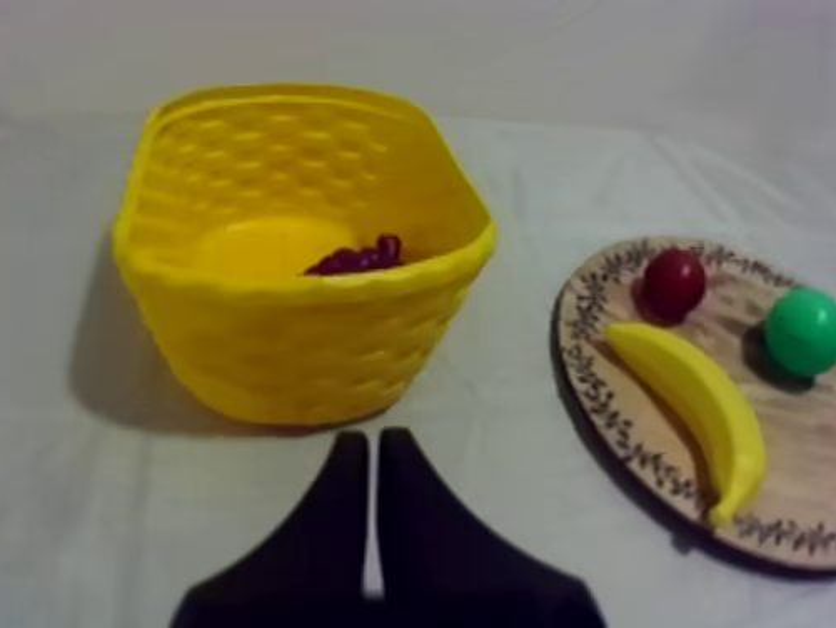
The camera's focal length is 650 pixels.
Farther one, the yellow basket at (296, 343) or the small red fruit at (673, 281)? small red fruit
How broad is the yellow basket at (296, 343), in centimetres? 18
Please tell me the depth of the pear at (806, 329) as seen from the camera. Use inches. 15
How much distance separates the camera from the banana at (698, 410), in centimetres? 35
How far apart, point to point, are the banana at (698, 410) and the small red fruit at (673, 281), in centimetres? 11
